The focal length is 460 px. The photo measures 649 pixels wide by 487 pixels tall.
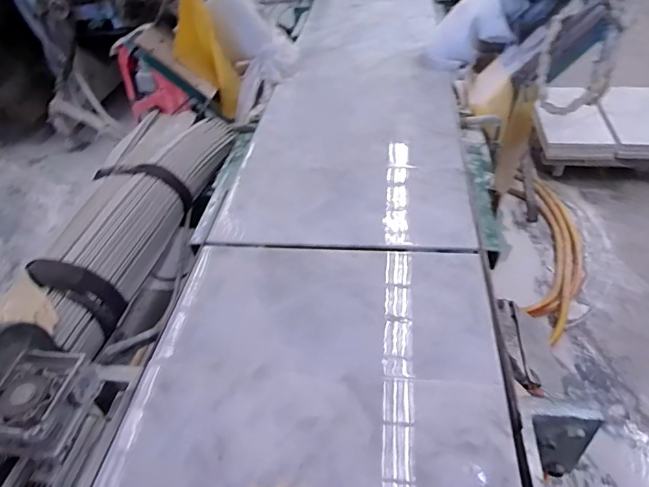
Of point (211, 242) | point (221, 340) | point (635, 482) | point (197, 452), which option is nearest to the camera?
point (197, 452)

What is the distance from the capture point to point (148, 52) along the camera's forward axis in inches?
55.36

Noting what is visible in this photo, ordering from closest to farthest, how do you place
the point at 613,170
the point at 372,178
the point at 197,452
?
the point at 197,452 < the point at 372,178 < the point at 613,170

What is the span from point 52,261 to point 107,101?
5.326 feet

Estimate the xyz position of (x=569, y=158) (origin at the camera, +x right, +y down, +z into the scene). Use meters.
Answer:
(1.137, -0.395, 2.139)

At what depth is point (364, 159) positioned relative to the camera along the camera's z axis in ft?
4.15

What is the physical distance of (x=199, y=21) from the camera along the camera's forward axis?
140.4 centimetres

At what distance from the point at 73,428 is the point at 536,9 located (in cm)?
161.5

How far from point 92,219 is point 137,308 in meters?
0.32

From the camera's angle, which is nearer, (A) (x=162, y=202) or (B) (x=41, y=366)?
(B) (x=41, y=366)

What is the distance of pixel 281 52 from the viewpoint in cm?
157.4

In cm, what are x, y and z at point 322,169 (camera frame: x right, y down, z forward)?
(-0.5, -18.9, 117.5)

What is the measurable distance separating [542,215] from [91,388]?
1.86 m

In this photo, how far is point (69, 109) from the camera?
6.678ft

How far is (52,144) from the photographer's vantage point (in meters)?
2.17

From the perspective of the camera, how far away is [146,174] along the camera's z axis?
48.01 inches

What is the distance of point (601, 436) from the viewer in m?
1.36

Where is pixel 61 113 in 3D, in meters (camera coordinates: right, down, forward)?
(-1.180, -0.582, 2.069)

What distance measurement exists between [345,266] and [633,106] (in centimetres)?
198.9

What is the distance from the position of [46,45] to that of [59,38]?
0.252 ft

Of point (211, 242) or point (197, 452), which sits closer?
point (197, 452)

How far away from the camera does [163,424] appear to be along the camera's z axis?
701 mm
